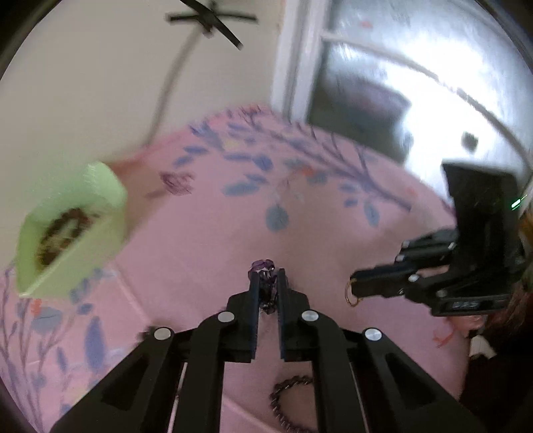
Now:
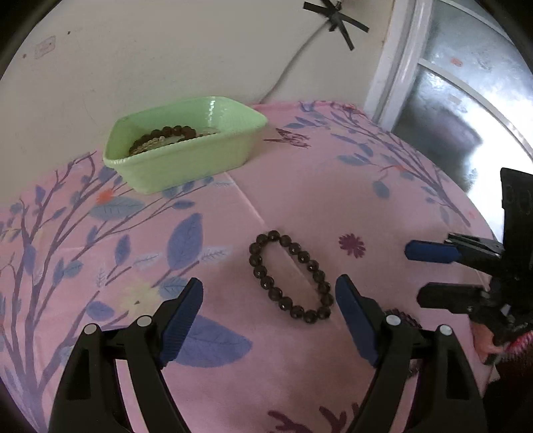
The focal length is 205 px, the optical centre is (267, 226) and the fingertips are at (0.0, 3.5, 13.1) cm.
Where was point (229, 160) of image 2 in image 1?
[107, 249]
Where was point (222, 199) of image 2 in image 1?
[108, 296]
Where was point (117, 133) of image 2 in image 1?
[24, 241]
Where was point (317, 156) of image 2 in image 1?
[201, 199]
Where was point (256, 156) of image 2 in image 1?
[136, 225]
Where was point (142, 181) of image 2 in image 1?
[51, 294]
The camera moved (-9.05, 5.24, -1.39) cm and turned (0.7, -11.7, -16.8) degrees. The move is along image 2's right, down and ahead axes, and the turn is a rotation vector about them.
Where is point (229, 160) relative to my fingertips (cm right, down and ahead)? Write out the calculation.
Match in image 1: (107, 249)
Lens distortion: too large to triangulate
Estimated depth ≈ 20.6 cm
Right of the camera ≈ -4.0 cm
Down from the camera ≈ -7.0 cm
Offset = (right, down, depth) − fingertips = (-4.0, -7.0, 20.6) − (0.0, 3.5, 13.1) = (-4.0, -10.5, 7.5) cm
Would closing now pinch that exact spot? no
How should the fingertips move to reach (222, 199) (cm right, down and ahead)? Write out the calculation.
Match in image 1: (108, 296)
Lens distortion: too large to triangulate
Estimated depth ≈ 18.9 cm
Right of the camera ≈ -4.3 cm
Down from the camera ≈ -2.6 cm
Offset = (right, down, depth) − fingertips = (-4.3, -2.6, 18.9) − (0.0, 3.5, 13.1) = (-4.3, -6.1, 5.8) cm
Would closing now pinch that exact spot? no
